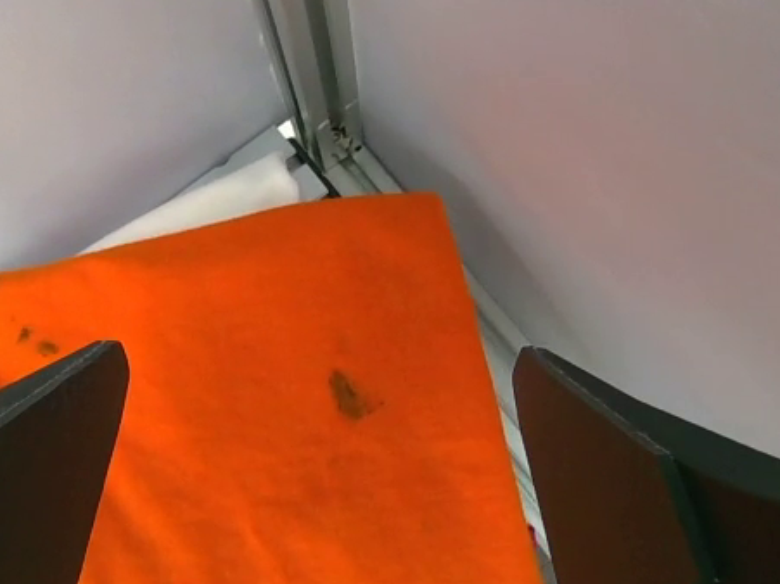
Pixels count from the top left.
Question: From the wrist camera view, how far is the metal post at (291, 26) from the fingertips, in centimetres? Round it. Tell me briefly.
Answer: Roughly 18 centimetres.

